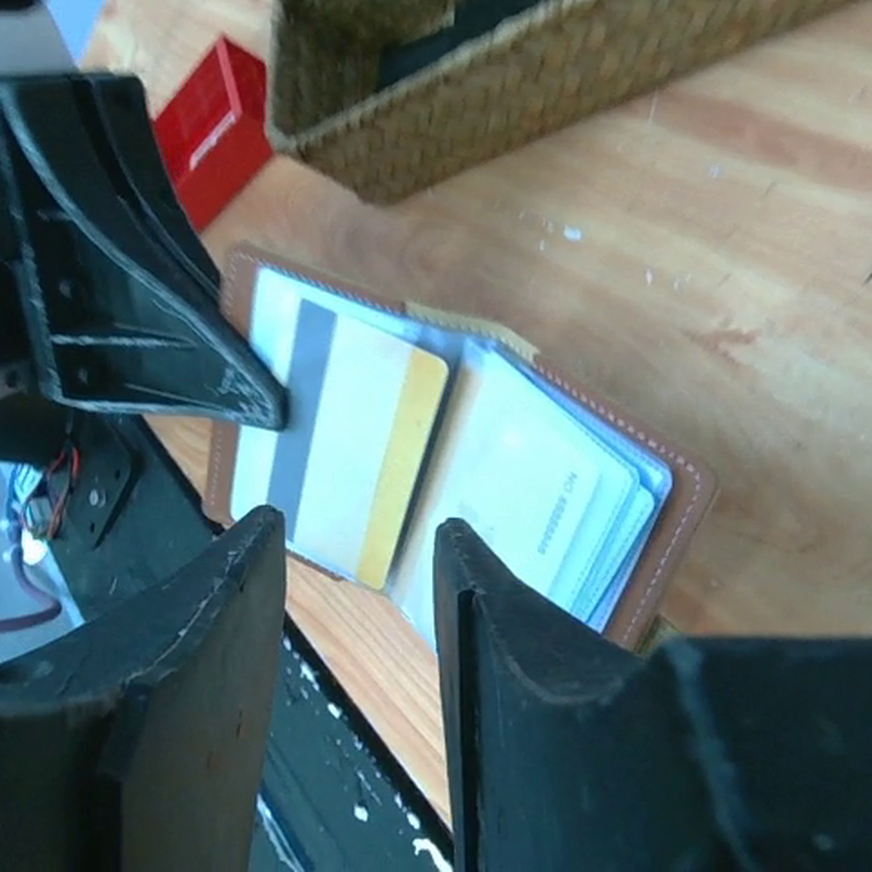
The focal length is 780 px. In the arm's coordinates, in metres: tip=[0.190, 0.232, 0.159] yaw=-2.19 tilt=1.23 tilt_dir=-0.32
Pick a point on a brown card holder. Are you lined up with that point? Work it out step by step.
Brown card holder: at (634, 618)
Where the gripper would land if it went straight down: (659, 565)
Gap right in the image ≈ 0.019 m, ignoring height (the point only appears left of the landing spot because of the viewpoint)
Gap up in the image ≈ -0.018 m
Image right, in the arm's axes = (cos(yaw), sin(yaw)) = (cos(-2.19), sin(-2.19)) = (-0.580, -0.814)
Image up, in the arm's axes = (-sin(yaw), cos(yaw)) = (0.814, -0.580)
Move = gap right × image right + gap up × image up = 0.019 × (-0.580, -0.814) + (-0.018) × (0.814, -0.580) = (-0.026, -0.005) m
Target = tip + move = (0.190, 0.232) + (-0.026, -0.005) = (0.164, 0.227) m
Length of the move = √((-0.026)² + (-0.005)²) = 0.026 m
Lined up (within 0.02 m)? 0.026 ≥ 0.02, so no
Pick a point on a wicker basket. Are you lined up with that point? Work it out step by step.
Wicker basket: at (574, 55)
Where the gripper would land if it went straight down: (659, 565)
Gap right in the image ≈ 0.003 m
Gap up in the image ≈ 0.168 m
Image right, in the arm's axes = (cos(yaw), sin(yaw)) = (cos(-2.19), sin(-2.19)) = (-0.580, -0.814)
Image up, in the arm's axes = (-sin(yaw), cos(yaw)) = (0.814, -0.580)
Move = gap right × image right + gap up × image up = 0.003 × (-0.580, -0.814) + 0.168 × (0.814, -0.580) = (0.135, -0.100) m
Target = tip + move = (0.190, 0.232) + (0.135, -0.100) = (0.325, 0.132) m
Length of the move = √(0.135² + (-0.100)²) = 0.168 m
Lined up (within 0.02 m)? 0.168 ≥ 0.02, so no
